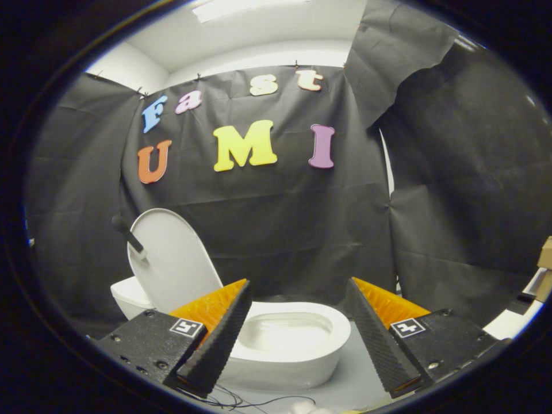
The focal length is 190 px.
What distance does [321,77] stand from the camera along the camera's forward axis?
0.953 m

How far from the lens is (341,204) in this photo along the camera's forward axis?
1055 millimetres

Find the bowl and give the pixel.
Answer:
(291, 339)

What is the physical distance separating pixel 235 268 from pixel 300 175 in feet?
2.582

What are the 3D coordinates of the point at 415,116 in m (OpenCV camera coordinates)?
(0.523, -0.419, 0.479)

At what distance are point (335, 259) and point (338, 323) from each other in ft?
2.157

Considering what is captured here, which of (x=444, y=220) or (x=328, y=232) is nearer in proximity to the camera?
(x=444, y=220)

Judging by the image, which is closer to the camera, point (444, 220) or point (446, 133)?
point (446, 133)

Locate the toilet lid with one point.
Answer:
[173, 261]

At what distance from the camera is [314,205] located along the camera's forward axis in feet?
3.512

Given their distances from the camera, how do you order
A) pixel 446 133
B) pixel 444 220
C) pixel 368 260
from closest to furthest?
pixel 446 133 → pixel 444 220 → pixel 368 260

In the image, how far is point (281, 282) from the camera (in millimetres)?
1139

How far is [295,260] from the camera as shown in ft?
3.661

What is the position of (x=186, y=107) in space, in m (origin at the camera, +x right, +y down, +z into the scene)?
(-0.682, -0.810, 1.030)

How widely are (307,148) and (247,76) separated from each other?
2.718 feet

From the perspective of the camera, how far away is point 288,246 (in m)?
1.106

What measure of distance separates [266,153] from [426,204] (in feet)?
2.918

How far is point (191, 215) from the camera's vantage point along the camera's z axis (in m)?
1.121

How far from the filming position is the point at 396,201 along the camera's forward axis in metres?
0.848
